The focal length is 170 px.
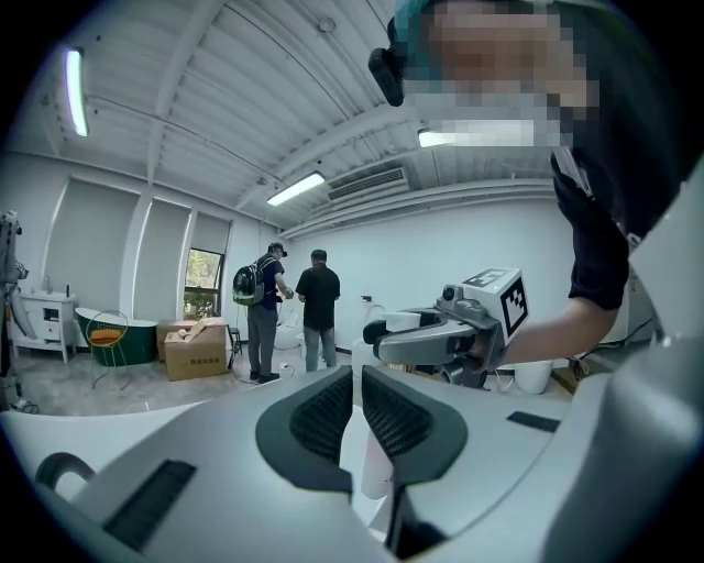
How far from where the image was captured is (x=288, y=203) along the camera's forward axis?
3.18 m

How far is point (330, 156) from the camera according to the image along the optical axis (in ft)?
6.51

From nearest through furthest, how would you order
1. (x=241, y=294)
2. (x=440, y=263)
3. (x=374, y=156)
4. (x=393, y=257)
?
(x=241, y=294), (x=374, y=156), (x=440, y=263), (x=393, y=257)

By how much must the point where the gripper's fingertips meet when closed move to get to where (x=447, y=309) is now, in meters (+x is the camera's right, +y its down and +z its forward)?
(0.124, -0.014, 0.108)

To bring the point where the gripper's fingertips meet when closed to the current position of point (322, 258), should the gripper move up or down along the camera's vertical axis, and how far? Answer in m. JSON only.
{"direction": "up", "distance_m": 0.341}

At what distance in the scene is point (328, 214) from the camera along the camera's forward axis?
3.06 metres

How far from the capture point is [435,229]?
255.0cm

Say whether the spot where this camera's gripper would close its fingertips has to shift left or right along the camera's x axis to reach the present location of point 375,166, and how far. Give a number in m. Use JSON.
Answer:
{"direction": "right", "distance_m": 0.305}

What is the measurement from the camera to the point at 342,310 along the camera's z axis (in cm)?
328.3

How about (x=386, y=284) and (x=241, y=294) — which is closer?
(x=241, y=294)

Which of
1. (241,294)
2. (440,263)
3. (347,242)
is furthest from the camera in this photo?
(347,242)

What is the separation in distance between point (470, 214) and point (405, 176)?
1255mm

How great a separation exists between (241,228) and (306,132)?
262.0 centimetres

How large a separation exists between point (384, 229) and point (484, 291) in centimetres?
303.0

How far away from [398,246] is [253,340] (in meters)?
2.65

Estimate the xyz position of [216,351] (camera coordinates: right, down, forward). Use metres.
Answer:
(-1.719, 0.865, 1.628)

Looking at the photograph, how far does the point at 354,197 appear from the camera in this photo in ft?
8.65

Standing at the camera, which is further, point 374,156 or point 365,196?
point 365,196

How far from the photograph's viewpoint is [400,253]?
2811 mm

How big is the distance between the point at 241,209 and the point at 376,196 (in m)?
2.75

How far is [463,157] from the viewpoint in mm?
1731

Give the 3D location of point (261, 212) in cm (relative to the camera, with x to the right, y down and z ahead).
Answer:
(-209.6, -156.3, 329.9)

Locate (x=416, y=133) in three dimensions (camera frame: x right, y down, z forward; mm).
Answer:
(740, -1779, 1526)

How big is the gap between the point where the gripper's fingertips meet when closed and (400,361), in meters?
0.07

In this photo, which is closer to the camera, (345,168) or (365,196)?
(345,168)

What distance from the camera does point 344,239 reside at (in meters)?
3.42

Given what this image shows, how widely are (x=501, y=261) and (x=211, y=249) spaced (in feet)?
17.13
